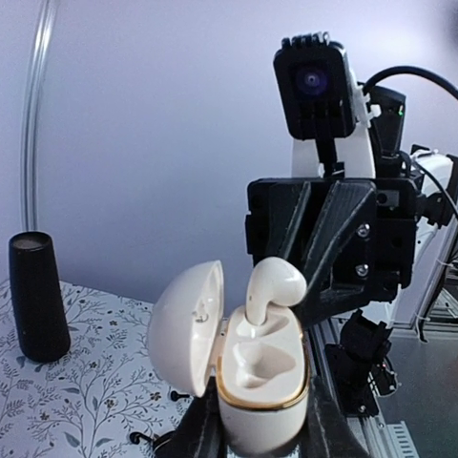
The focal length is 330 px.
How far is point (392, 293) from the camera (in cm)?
17.2
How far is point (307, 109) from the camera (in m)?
0.16
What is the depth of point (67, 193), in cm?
66.7
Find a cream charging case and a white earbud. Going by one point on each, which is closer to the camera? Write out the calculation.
Cream charging case: at (259, 362), depth ≈ 7.9 cm
White earbud: at (278, 283), depth ≈ 10.0 cm
Compare the depths: 7.9 < 10.0
Closer to the camera: cream charging case
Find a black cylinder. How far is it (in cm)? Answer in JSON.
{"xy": [42, 331], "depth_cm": 42.1}
